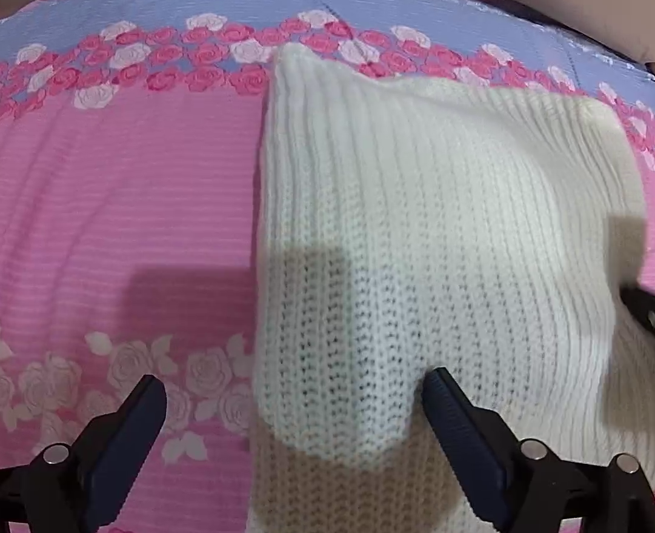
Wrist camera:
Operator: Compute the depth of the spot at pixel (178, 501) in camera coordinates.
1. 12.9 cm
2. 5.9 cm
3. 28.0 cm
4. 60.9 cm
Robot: 1
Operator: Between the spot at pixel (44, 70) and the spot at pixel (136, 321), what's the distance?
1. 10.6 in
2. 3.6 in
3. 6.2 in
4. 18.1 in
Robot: 1
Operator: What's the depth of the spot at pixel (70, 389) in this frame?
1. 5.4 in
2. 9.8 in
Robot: 1
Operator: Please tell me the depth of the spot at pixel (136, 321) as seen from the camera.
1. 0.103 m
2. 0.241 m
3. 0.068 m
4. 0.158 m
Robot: 4
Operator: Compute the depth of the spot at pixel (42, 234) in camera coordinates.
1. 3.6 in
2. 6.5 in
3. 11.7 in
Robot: 2
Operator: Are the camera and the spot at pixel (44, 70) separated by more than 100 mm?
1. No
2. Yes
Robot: 2
